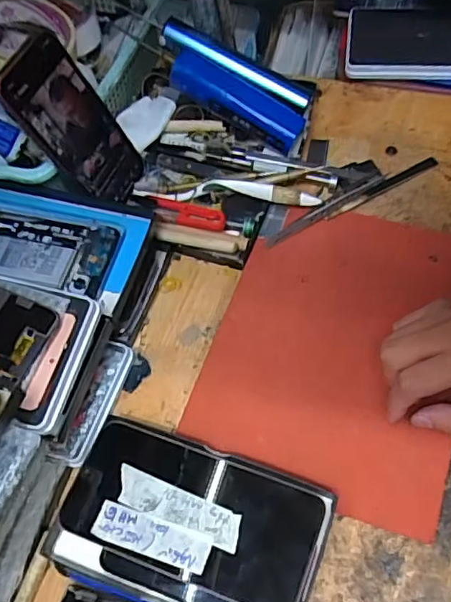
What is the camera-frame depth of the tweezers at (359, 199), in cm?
51.0
